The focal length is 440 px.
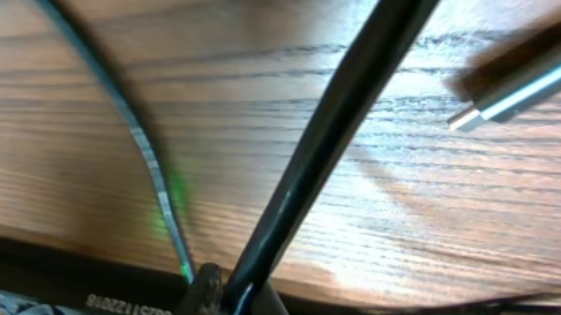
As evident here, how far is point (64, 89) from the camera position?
0.414 ft

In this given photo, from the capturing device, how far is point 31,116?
141mm

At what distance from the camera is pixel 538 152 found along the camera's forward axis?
115mm

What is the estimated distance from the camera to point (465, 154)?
0.394 ft

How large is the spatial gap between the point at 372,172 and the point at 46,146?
11.6 centimetres

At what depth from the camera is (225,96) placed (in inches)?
4.61

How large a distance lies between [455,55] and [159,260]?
0.580ft

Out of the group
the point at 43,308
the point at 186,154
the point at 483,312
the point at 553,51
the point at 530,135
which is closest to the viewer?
the point at 553,51

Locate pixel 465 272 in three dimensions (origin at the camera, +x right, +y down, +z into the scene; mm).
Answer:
(68, 43, 173)

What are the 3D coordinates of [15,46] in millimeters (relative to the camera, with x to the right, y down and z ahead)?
(-75, -31, 115)

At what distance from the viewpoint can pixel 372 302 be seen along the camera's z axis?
21.2 cm

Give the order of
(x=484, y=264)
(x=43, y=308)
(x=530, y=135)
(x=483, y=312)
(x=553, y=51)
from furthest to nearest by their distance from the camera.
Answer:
(x=43, y=308) → (x=483, y=312) → (x=484, y=264) → (x=530, y=135) → (x=553, y=51)

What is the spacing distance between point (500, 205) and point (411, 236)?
33 millimetres

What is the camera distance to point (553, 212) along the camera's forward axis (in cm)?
13.4

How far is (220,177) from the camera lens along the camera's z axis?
0.492 ft

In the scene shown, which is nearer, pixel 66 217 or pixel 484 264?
pixel 484 264

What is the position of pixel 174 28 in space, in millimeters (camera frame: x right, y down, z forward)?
(-25, -31, 101)

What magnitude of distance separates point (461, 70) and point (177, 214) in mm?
120

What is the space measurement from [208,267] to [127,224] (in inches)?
4.71

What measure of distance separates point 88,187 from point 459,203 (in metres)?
0.14

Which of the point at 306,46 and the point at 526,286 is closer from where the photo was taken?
the point at 306,46

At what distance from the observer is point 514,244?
0.15m

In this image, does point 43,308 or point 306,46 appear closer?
point 306,46
